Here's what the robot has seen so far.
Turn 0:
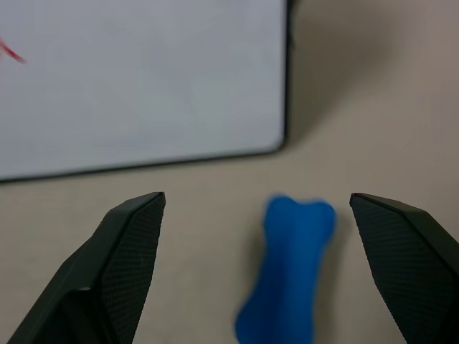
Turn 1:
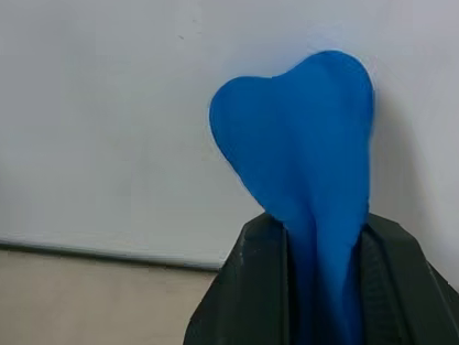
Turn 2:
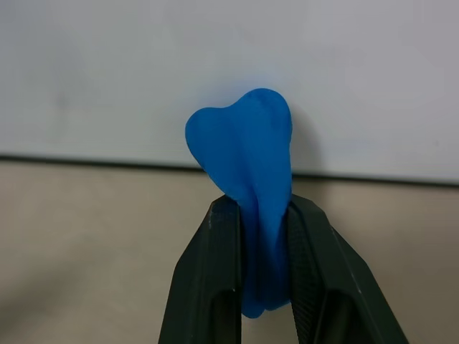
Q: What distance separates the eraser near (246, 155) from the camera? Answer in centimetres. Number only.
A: 9.2
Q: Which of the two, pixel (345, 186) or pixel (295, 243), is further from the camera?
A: pixel (345, 186)
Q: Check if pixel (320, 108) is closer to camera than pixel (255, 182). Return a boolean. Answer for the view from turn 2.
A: false
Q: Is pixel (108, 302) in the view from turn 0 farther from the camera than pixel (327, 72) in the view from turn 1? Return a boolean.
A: false
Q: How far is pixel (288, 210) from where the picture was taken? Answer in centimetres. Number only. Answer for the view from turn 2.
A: 7.9
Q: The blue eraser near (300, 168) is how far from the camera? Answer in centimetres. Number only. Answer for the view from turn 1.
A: 8.8
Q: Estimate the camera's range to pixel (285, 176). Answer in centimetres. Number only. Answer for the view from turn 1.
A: 8.7
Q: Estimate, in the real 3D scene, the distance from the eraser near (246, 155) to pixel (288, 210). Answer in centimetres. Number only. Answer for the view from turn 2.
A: 2.3
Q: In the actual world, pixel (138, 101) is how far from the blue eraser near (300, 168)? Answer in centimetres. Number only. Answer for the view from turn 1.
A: 5.9
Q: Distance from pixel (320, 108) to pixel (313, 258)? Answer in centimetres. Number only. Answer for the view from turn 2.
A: 6.7
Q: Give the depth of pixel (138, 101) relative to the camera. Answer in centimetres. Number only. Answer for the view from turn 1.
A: 12.7
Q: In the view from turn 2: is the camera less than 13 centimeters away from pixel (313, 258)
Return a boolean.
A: true
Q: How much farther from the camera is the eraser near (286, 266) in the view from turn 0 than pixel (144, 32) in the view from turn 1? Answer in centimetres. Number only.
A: 2.9
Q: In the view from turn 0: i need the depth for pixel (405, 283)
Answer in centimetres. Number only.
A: 7.3
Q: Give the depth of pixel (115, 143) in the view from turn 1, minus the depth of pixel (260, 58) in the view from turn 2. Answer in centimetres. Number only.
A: 3.3
